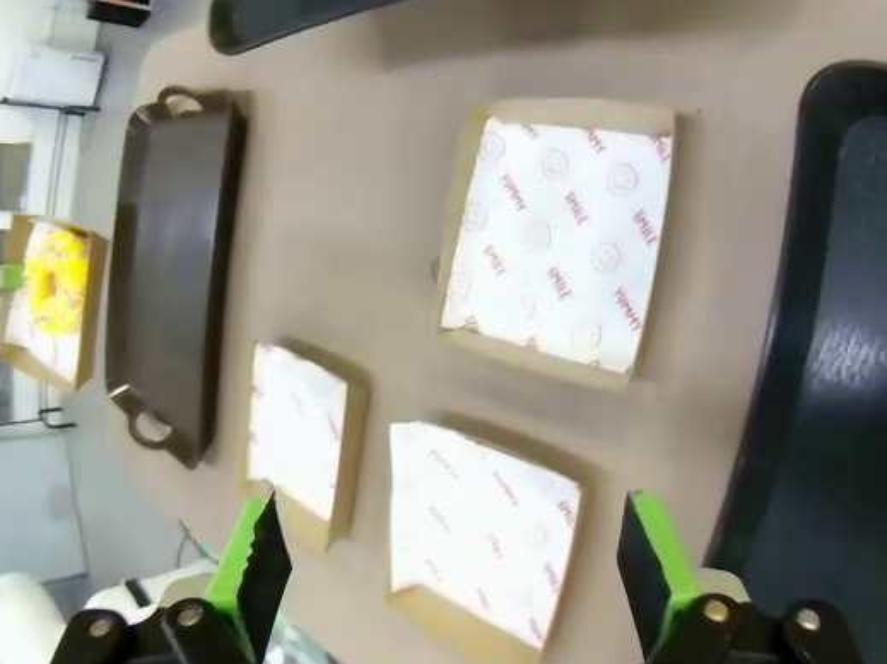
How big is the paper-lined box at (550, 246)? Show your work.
Actual span: about 15.3 cm
Opposite edges: (530, 368), (575, 102)
Apparent span = sqrt((575 - 530)^2 + (368 - 102)^2) = 270 px
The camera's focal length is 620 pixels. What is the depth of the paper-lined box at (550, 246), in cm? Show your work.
Distance = focal length * actual span / apparent span = 620 * 15.3 / 270 = 35.1 cm
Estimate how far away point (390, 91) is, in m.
0.435
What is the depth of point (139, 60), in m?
2.794
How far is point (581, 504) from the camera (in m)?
0.348
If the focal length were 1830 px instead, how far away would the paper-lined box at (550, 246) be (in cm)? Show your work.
Distance = focal length * actual span / apparent span = 1830 * 15.3 / 270 = 103.7 cm
